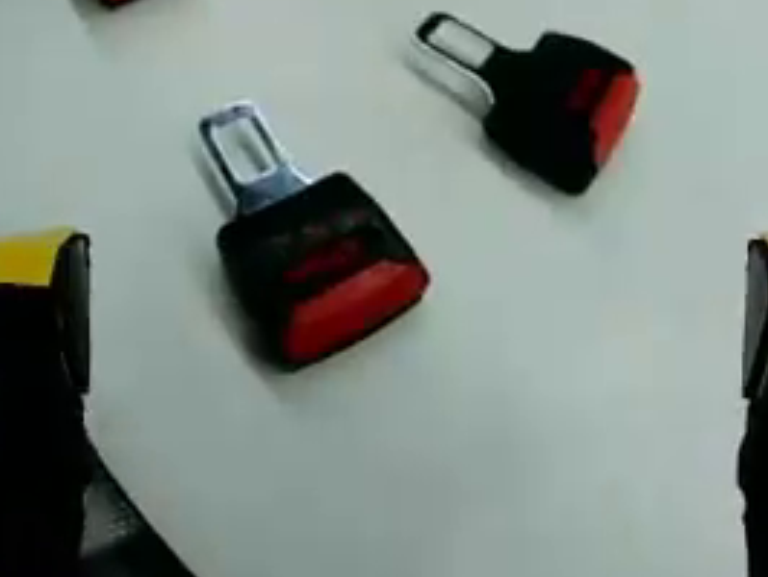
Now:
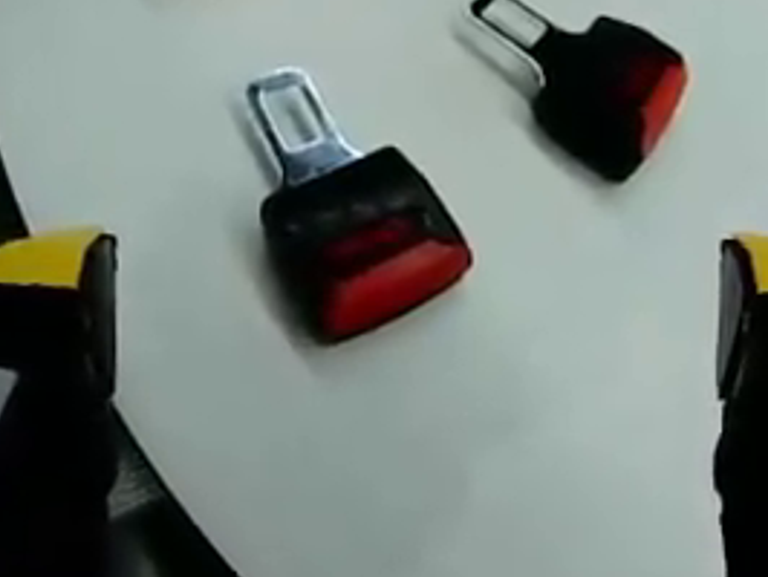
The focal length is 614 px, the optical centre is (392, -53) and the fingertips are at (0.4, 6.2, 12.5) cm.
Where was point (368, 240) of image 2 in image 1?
[323, 264]
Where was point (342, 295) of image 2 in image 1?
[300, 320]
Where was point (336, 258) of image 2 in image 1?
[293, 282]
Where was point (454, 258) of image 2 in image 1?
[410, 277]
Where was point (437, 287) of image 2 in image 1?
[395, 308]
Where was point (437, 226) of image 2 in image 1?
[390, 247]
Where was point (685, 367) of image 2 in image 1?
[658, 372]
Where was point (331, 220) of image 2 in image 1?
[285, 245]
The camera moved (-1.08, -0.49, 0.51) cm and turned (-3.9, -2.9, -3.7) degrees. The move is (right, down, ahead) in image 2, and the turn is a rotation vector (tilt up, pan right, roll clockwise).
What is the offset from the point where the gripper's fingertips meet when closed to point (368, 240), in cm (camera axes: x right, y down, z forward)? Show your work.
Match in image 1: (323, 264)
Lens distortion: too large to triangulate
Depth ~ 15.7 cm
Right of the camera ~ -0.7 cm
Down from the camera ~ 8.2 cm
From the fingertips = (right, down, depth) - fingertips = (-0.7, 8.2, 15.7) - (0.4, 6.2, 12.5) = (-1.1, 2.0, 3.2) cm
Between the fingers? no
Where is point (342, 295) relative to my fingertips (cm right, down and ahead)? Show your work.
Match in image 1: (300, 320)
Lens distortion: too large to triangulate
Depth ~ 14.7 cm
Right of the camera ~ -1.4 cm
Down from the camera ~ 9.5 cm
From the fingertips = (right, down, depth) - fingertips = (-1.4, 9.5, 14.7) - (0.4, 6.2, 12.5) = (-1.8, 3.3, 2.2) cm
Between the fingers? no
